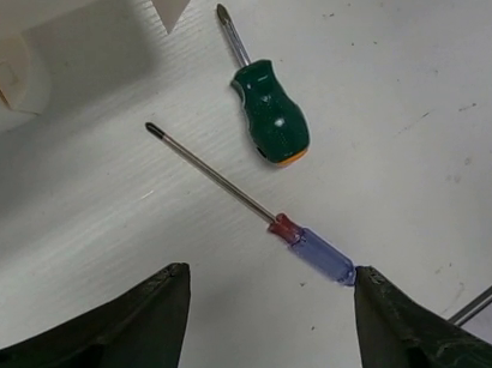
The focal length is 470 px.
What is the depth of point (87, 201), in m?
0.271
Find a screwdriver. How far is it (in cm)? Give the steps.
Pixel: (279, 131)
Opposite edges: (217, 6), (294, 161)
Size in pixels = √((294 - 217)² + (161 - 6)²) = 173 px
Physical size ≈ 10.1 cm
Distance = focal length · physical size / size in pixels = 470 · 10.1 / 173 = 27.4 cm
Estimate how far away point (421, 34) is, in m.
0.324
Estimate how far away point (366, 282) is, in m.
0.129
